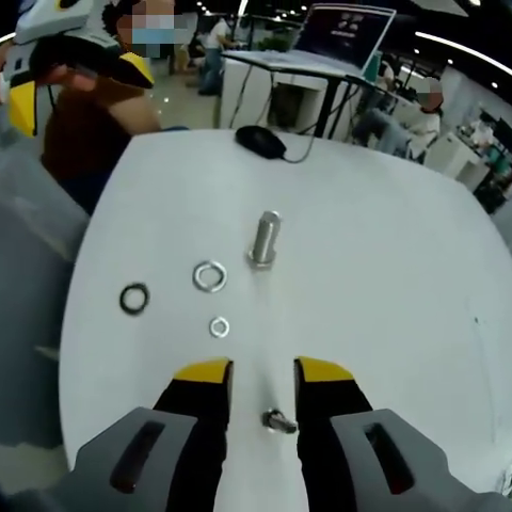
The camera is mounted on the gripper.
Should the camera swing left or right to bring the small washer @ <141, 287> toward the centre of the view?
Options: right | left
left
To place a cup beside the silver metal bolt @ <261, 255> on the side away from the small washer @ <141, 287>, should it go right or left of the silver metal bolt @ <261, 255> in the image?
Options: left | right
right
